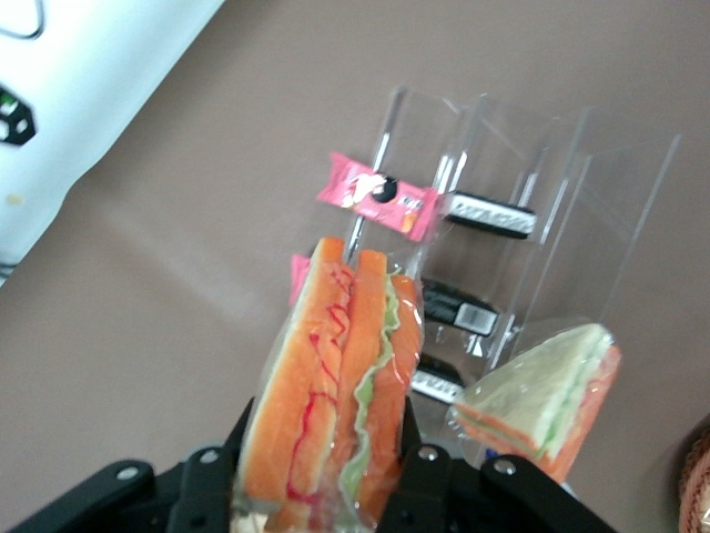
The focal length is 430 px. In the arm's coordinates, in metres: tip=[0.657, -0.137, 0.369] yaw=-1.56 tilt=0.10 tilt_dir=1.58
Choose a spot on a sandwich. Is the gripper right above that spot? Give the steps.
Sandwich: at (332, 389)
Going straight down, the gripper lands at: (333, 413)
Gap right in the image ≈ 0.004 m
Gap up in the image ≈ 0.019 m
Image right, in the arm's axes = (cos(yaw), sin(yaw)) = (cos(-1.56), sin(-1.56)) = (0.011, -1.000)
Image up, in the arm's axes = (-sin(yaw), cos(yaw)) = (1.000, 0.011)
Move = gap right × image right + gap up × image up = 0.004 × (0.011, -1.000) + 0.019 × (1.000, 0.011) = (0.019, -0.004) m
Goal = tip + move = (0.657, -0.137) + (0.019, -0.004) = (0.676, -0.141) m
Distance to move = √(0.019² + (-0.004)²) = 0.019 m
Lined up (within 0.02 m)? 0.019 < 0.02, so yes
